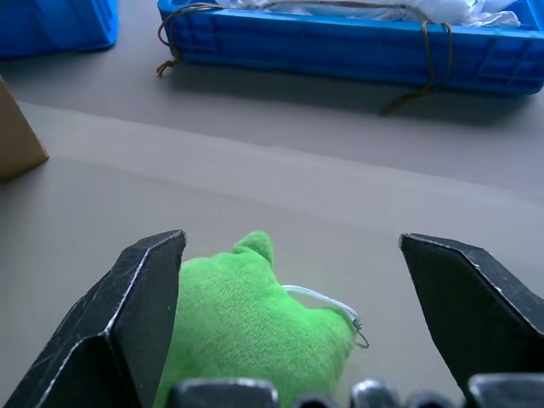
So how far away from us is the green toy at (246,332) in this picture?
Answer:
5.2 inches
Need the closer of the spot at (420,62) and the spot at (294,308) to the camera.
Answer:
the spot at (294,308)
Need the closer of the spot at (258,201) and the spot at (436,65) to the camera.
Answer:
the spot at (258,201)
